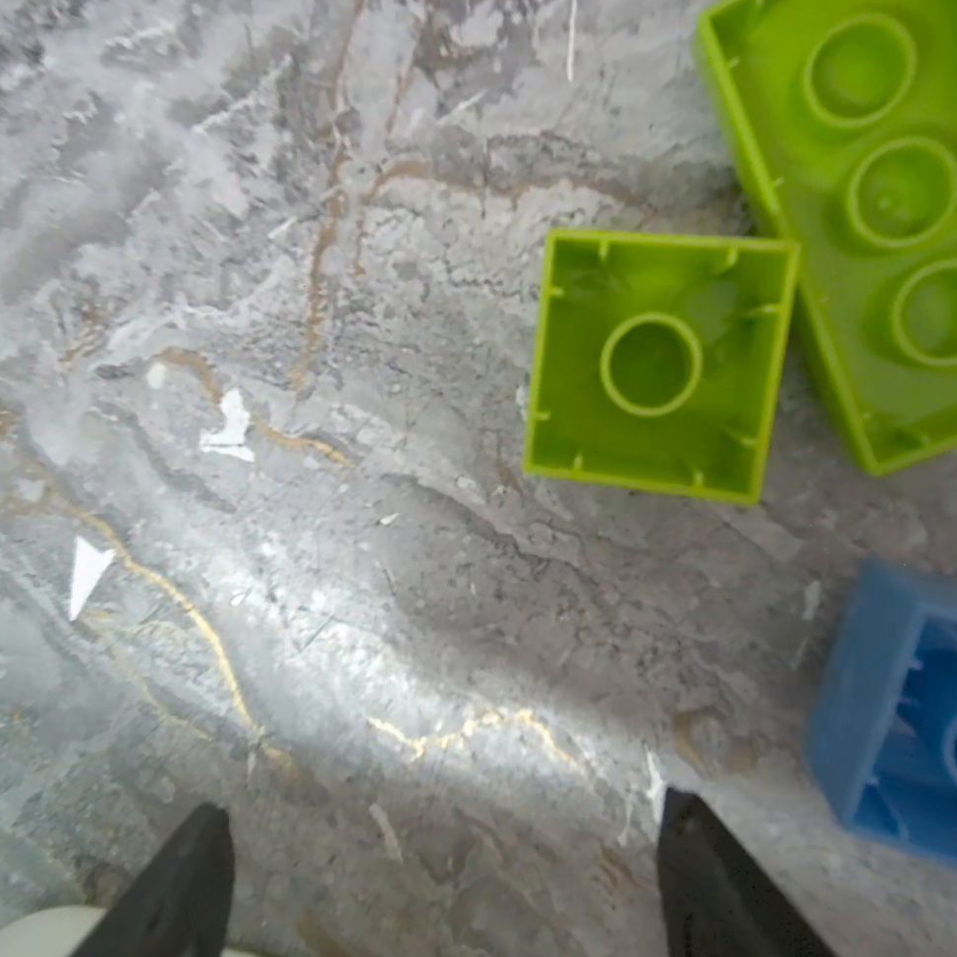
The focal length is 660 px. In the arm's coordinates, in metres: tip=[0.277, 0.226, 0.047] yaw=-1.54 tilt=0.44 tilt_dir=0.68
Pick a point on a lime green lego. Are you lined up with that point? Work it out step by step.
Lime green lego: at (660, 344)
Spot straight below the gripper: (477, 719)
Error right in the image: about 0.030 m
Error up in the image: about 0.066 m
Image right, in the arm's axes = (cos(yaw), sin(yaw)) = (cos(-1.54), sin(-1.54)) = (0.031, -1.000)
Image up, in the arm's axes = (-sin(yaw), cos(yaw)) = (1.000, 0.031)
Move = error right * image right + error up * image up = 0.030 * (0.031, -1.000) + 0.066 * (1.000, 0.031) = (0.067, -0.028) m
New position = tip + move = (0.277, 0.226) + (0.067, -0.028) = (0.344, 0.198) m
Length of the move = sqrt(0.067^2 + (-0.028)^2) = 0.073 m
Lined up (within 0.02 m)? 0.073 >= 0.02, so no
